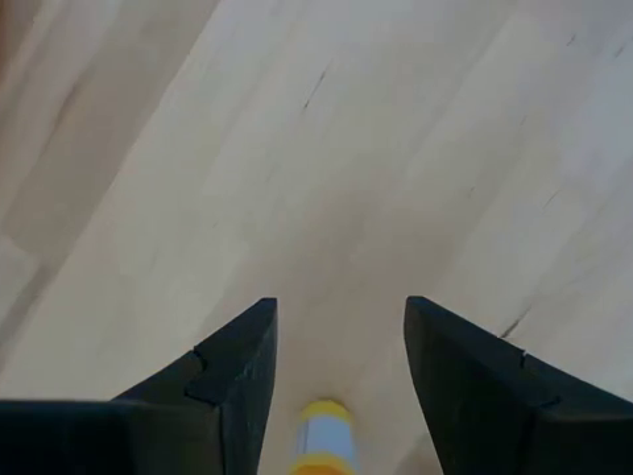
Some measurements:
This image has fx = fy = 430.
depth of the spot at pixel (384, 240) 25.0 cm
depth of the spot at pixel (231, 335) 7.9 cm
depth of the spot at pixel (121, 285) 25.3 cm
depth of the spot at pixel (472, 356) 7.3 cm
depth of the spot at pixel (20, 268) 25.3 cm
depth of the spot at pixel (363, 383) 25.2 cm
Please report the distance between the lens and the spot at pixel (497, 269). 25.0 cm
